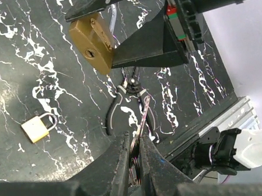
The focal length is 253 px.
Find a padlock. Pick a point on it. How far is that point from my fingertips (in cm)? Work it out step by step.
Where the fingertips would meet: at (133, 139), depth ≈ 14.9 cm
Padlock: at (92, 42), depth ≈ 21.9 cm
Ahead = object depth − fingertip depth = 21.9 − 14.9 = 7.0 cm
Right of the fingertips ≈ -3.7 cm
Down from the fingertips ≈ -7.6 cm
Distance = √(ahead² + right² + down²) = √(7.0² + (-3.7)² + (-7.6)²) = 11.0 cm
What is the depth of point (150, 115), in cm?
56.8
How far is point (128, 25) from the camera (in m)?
0.57
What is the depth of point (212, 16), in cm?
74.1
